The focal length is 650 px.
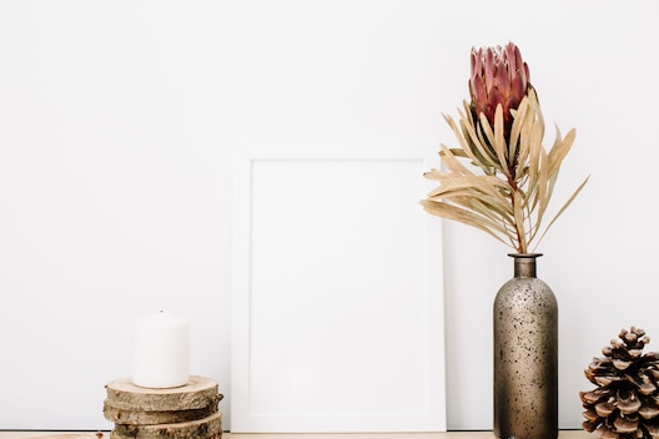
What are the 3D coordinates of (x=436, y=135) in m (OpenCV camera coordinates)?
(0.17, -0.13, 1.03)

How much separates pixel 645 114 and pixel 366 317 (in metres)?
0.55

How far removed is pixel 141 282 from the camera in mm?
1015

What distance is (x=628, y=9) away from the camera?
1.04 metres

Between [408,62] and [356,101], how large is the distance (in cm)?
10

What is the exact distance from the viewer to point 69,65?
1.04 meters

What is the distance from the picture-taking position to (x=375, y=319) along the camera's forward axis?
0.99 m

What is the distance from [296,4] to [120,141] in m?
0.35

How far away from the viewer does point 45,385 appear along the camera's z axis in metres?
1.00

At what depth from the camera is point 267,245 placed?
3.29 feet

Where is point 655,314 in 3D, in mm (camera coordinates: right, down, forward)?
(515, 151, 1014)

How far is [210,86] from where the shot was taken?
3.40 ft

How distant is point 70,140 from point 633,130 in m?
0.89

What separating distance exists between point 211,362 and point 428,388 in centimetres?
34

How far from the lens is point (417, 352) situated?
98 centimetres

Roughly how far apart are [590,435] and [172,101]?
810 mm

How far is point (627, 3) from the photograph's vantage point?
105 cm

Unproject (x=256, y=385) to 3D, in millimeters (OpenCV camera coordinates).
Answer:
(-110, 252, 975)
